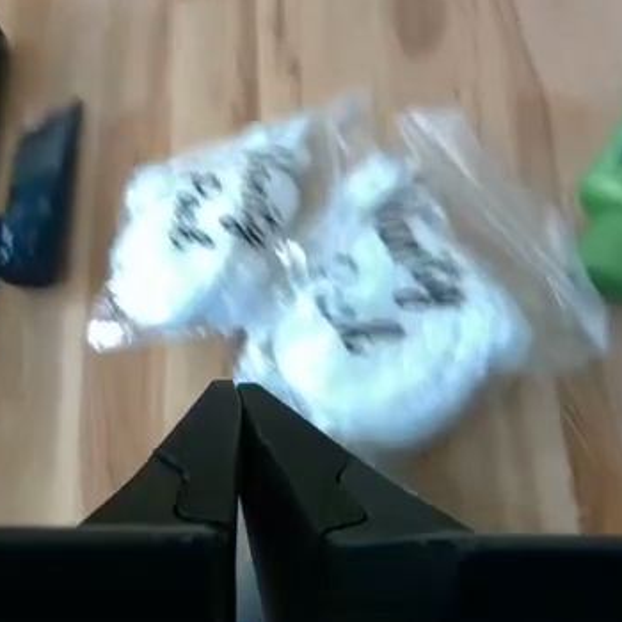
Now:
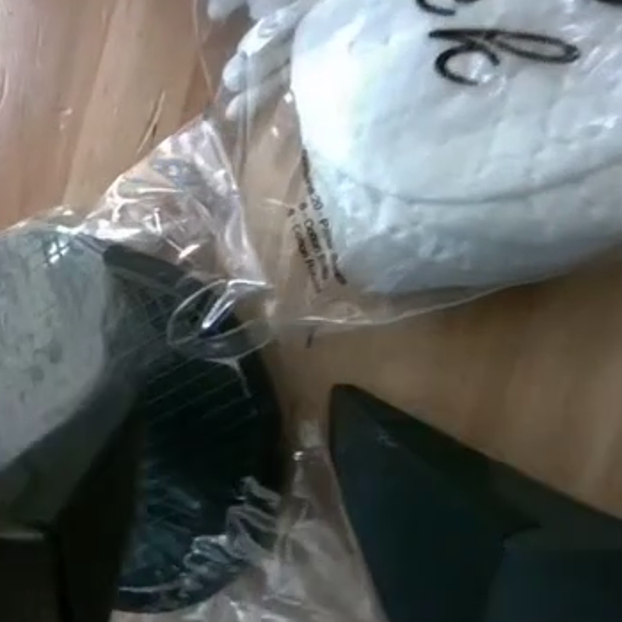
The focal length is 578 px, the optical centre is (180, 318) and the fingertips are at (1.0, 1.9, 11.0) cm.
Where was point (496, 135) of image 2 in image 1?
[382, 375]
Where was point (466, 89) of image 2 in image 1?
[362, 356]
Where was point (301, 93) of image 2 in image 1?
[286, 370]
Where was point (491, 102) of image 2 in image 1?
[374, 360]
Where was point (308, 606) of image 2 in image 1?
out of view
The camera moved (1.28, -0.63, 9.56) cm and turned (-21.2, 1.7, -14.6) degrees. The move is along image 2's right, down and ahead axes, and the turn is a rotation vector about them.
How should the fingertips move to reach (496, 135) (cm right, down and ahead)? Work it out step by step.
Same point in image 1: (382, 375)
Lens distortion: small
With the camera's turn undone = (382, 375) rotated by (21.2, -1.7, 14.6) degrees = (373, 208)
Disparity in x = 373 − 496 = -123 px
Pixels from centre = 373 − 180 = 193 px
Depth = (focal length × move right − pixels from centre × move ahead) ÷ disparity = (578 × 1.28 − 193 × 9.56) ÷ (-123) = (739.84 − 1845.08) ÷ (-123) = -1105.24 ÷ (-123) = 9.0 cm
Right of the camera = (x − centre x) × depth ÷ focal length = (496 − 180) × 9.0 ÷ 578 = 4.9 cm
Down from the camera = (y − centre y) × depth ÷ focal length = (135 − 318) × 9.0 ÷ 578 = -2.8 cm
From the fingertips = (right, down, depth) − fingertips = (4.9, -2.8, 9.0) − (1.0, 1.9, 11.0) = (3.9, -4.7, -2.0) cm
Would closing now pinch that exact spot? no
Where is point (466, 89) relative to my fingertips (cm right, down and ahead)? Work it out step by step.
Same point in image 1: (362, 356)
Lens distortion: small
With the camera's turn undone = (362, 356) rotated by (21.2, -1.7, 14.6) degrees = (361, 184)
Disparity in x = 361 − 466 = -105 px
Pixels from centre = 361 − 180 = 181 px
Depth = (focal length × move right − pixels from centre × move ahead) ÷ disparity = (578 × 1.28 − 181 × 9.56) ÷ (-105) = (739.84 − 1730.36) ÷ (-105) = -990.52 ÷ (-105) = 9.4 cm
Right of the camera = (x − centre x) × depth ÷ focal length = (466 − 180) × 9.4 ÷ 578 = 4.7 cm
Down from the camera = (y − centre y) × depth ÷ focal length = (89 − 318) × 9.4 ÷ 578 = -3.7 cm
From the fingertips = (right, down, depth) − fingertips = (4.7, -3.7, 9.4) − (1.0, 1.9, 11.0) = (3.7, -5.6, -1.6) cm
Would closing now pinch that exact spot? no
